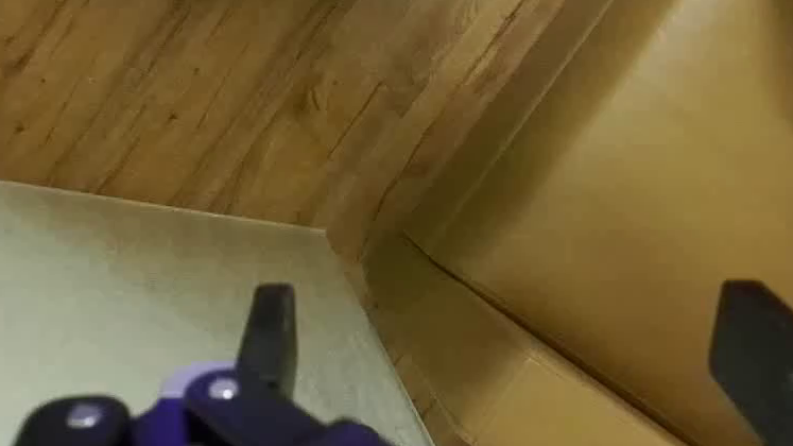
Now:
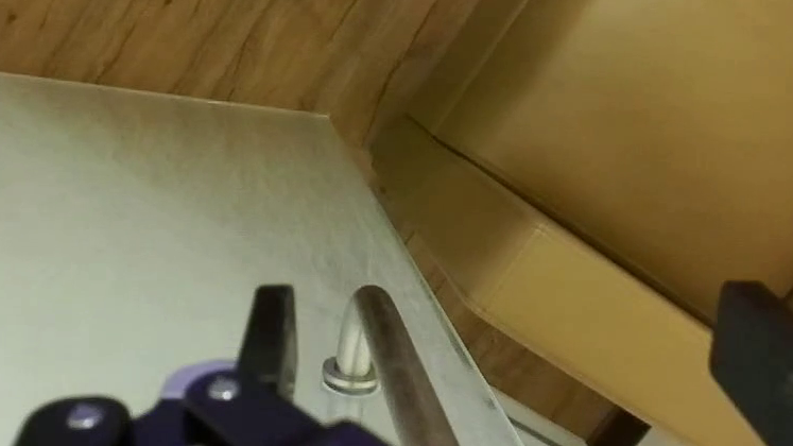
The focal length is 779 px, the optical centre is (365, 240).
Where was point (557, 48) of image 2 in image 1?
[549, 176]
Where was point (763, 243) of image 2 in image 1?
hidden
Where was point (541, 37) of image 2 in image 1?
[534, 165]
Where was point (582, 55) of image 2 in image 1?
[573, 184]
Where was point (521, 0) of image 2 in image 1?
[514, 128]
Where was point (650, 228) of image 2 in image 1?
[643, 355]
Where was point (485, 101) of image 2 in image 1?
[479, 224]
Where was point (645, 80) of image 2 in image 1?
[635, 209]
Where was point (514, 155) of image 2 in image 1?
[507, 278]
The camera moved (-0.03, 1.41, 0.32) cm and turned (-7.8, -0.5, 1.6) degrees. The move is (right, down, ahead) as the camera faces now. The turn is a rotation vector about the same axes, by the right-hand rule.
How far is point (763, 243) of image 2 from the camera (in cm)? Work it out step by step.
Same point in image 1: hidden, so can't triangulate
Depth ~ 95.5 cm
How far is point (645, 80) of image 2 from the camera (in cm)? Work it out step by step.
Same point in image 1: (635, 209)
Lens distortion: small
With the camera's turn undone = (635, 209) rotated by (7.8, 0.5, -1.6) degrees = (644, 93)
Shift in y = 93 - 80 = 13 px
Pixels from centre = 93 - 240 = -147 px
Depth = (focal length * move down - pixels from centre * move ahead) / shift = (779 * 1.41 - (-147) * 0.32) / 13 = (1098.39 - (-47.04)) / 13 = 1145.43 / 13 = 88.1 cm
